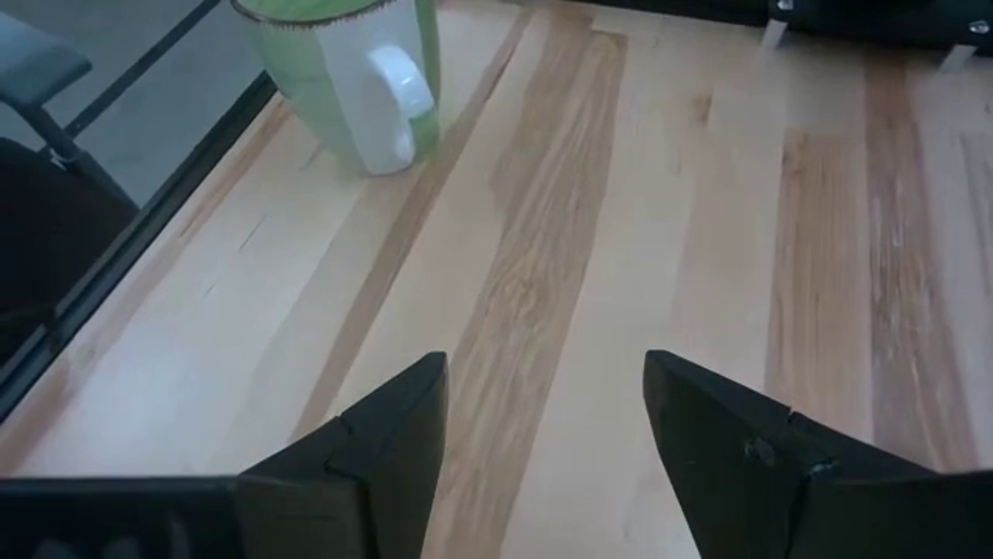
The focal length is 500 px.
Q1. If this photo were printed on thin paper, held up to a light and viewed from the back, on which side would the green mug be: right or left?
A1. Right.

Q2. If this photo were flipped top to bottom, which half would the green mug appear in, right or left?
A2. Left.

